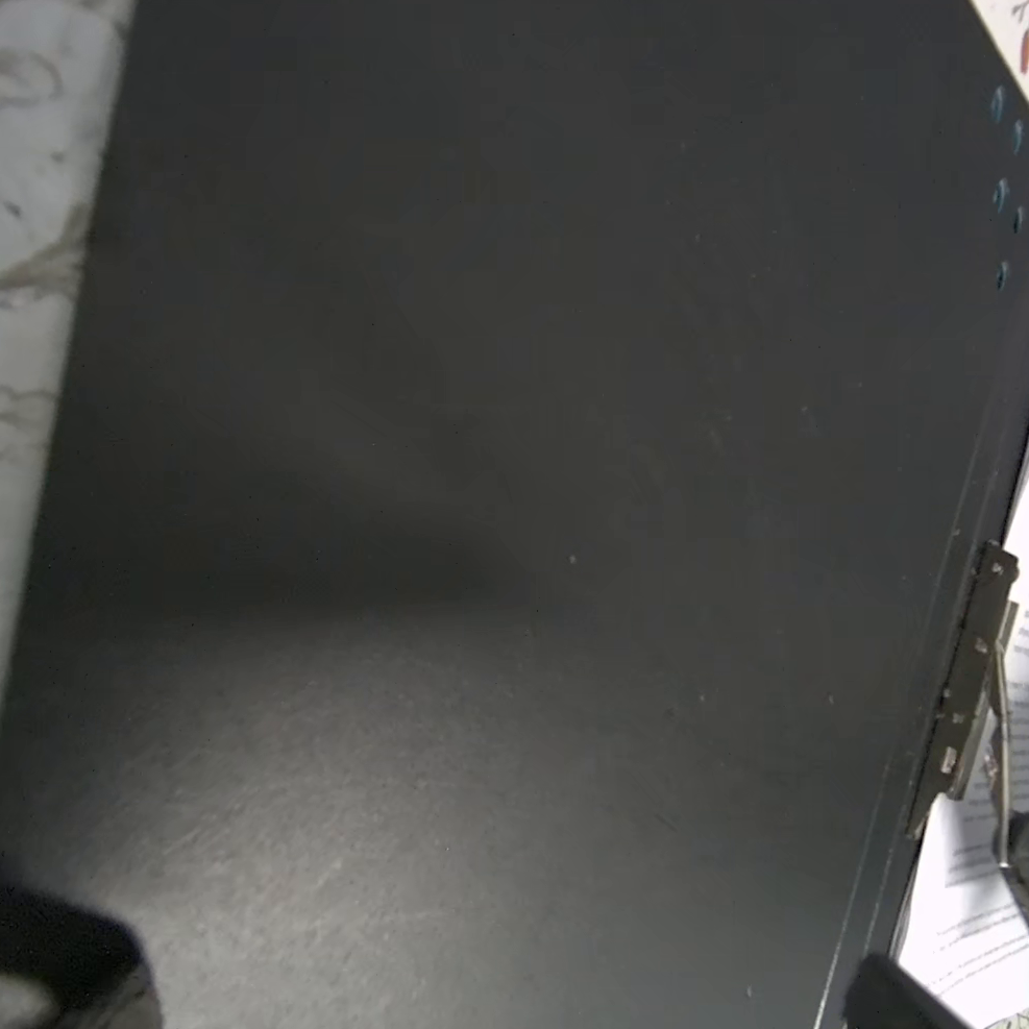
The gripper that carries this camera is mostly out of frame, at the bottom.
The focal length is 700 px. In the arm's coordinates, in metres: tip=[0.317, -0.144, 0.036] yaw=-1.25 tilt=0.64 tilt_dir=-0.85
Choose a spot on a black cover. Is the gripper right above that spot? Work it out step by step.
Black cover: at (556, 368)
Going straight down, the gripper lands at: (390, 886)
Error right in the image ≈ 0.032 m
Error up in the image ≈ 0.079 m
Image right, in the arm's axes = (cos(yaw), sin(yaw)) = (cos(-1.25), sin(-1.25)) = (0.315, -0.949)
Image up, in the arm's axes = (-sin(yaw), cos(yaw)) = (0.949, 0.315)
Move = error right × image right + error up × image up = 0.032 × (0.315, -0.949) + 0.079 × (0.949, 0.315) = (0.085, -0.005) m
Target = tip + move = (0.317, -0.144) + (0.085, -0.005) = (0.402, -0.149) m
Distance to move = √(0.085² + (-0.005)²) = 0.085 m
Lined up (within 0.02 m)? 0.085 ≥ 0.02, so no
